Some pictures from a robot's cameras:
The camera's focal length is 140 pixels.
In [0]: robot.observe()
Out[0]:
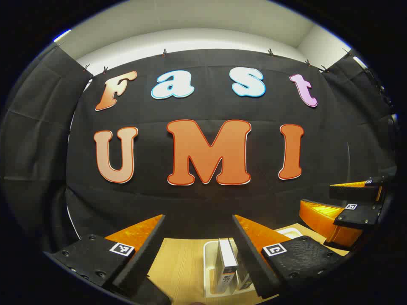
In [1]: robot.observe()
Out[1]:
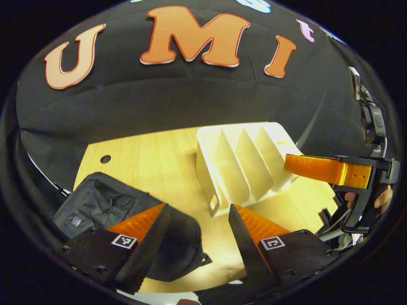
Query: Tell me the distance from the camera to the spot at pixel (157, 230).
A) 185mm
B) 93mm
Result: B) 93mm
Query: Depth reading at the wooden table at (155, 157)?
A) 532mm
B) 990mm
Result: A) 532mm
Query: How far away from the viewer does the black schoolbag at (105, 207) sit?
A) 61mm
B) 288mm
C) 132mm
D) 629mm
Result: B) 288mm
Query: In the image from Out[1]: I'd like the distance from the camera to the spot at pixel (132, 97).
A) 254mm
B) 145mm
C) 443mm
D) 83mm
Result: C) 443mm
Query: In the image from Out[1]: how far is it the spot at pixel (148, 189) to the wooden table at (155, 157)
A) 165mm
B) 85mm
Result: A) 165mm
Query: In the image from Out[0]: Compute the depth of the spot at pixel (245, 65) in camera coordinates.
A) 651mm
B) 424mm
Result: A) 651mm
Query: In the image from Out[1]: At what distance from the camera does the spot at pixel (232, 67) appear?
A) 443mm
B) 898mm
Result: A) 443mm
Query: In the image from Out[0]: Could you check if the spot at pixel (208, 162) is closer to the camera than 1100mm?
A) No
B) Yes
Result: B) Yes
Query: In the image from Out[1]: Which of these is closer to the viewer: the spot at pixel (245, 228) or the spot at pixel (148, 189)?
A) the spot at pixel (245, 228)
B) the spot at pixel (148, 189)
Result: A) the spot at pixel (245, 228)
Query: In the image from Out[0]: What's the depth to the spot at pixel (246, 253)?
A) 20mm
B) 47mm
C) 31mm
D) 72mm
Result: D) 72mm
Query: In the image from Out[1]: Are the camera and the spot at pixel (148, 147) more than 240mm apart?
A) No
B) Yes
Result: B) Yes
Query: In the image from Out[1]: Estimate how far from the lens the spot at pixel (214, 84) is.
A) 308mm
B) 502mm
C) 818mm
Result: B) 502mm
